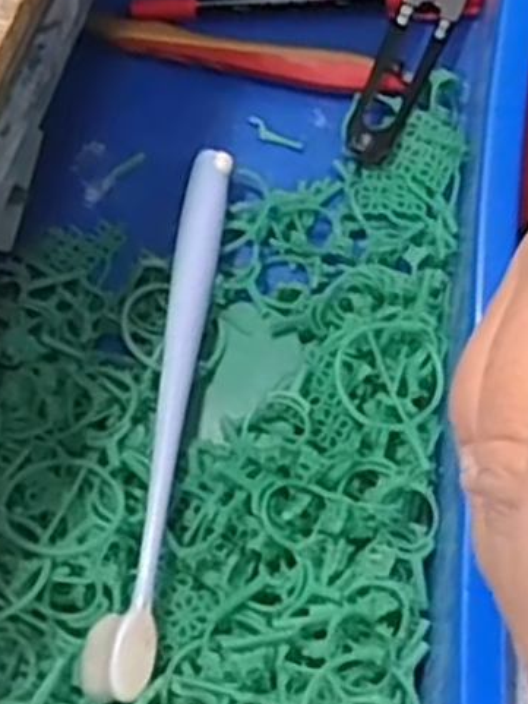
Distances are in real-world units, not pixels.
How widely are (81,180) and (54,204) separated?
0.045ft

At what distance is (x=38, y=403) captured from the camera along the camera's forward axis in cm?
34.7

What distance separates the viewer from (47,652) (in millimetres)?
321

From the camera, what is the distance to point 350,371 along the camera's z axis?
1.198ft

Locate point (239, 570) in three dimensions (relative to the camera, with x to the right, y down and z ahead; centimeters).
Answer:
(-0.7, 6.6, 33.4)

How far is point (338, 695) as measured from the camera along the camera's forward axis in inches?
12.19

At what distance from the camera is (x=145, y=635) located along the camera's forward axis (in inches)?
12.08

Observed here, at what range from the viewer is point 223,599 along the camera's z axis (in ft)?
1.088

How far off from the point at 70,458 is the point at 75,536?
0.027 meters

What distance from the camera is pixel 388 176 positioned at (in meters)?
0.388

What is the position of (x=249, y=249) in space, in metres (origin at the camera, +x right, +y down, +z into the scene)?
(-0.005, -0.037, 0.379)

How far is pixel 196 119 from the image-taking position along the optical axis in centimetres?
40.2

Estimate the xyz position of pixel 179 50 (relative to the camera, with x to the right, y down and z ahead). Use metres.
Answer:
(-0.032, -0.114, 0.400)

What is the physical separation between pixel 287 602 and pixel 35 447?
0.301 feet

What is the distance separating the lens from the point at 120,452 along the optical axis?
1.094 feet
